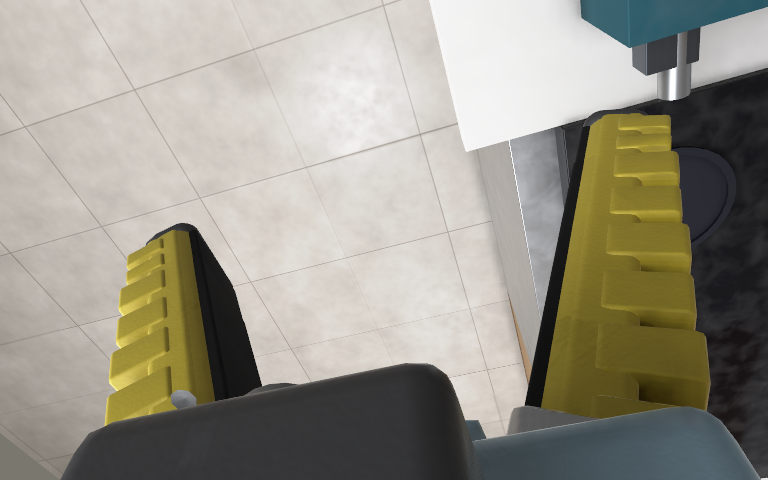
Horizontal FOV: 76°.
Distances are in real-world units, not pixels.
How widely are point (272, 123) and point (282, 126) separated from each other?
0.034 metres

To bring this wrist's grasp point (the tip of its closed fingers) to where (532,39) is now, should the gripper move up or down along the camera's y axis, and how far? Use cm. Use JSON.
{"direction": "up", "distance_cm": 25.6}

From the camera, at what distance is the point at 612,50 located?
662 millimetres

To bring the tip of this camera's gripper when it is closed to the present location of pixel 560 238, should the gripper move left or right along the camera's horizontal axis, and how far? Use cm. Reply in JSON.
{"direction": "right", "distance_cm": 3.2}

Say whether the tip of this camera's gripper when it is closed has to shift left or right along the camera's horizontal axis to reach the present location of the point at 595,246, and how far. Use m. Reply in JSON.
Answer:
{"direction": "right", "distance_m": 0.035}

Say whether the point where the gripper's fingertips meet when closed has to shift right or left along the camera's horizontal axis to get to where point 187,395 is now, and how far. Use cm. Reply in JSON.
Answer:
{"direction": "left", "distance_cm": 1.8}

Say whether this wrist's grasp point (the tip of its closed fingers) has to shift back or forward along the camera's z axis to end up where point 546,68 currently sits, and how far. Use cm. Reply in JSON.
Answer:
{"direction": "forward", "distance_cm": 53.3}

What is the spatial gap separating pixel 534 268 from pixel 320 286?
4.162ft

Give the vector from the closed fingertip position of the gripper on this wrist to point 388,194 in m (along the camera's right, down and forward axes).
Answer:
(0.015, -0.159, 1.678)

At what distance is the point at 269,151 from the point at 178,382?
1.703 meters

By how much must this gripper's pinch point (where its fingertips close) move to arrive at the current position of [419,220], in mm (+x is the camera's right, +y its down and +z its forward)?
(134, -66, 1744)

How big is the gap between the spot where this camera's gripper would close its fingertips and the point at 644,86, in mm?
688

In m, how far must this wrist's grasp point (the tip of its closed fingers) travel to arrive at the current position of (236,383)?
0.066

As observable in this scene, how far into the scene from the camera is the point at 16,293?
208.7 centimetres

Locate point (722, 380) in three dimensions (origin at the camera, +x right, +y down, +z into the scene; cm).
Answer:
(70.6, 29.3, 103.4)

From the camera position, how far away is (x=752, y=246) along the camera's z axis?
0.835 m

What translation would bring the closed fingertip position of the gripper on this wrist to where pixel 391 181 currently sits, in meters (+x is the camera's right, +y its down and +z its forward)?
(0.026, -0.203, 1.648)

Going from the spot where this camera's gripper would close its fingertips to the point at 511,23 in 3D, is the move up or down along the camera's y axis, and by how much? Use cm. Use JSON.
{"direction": "up", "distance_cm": 27.3}

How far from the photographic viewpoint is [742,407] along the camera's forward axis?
1086 millimetres

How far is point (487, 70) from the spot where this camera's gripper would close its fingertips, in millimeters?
595
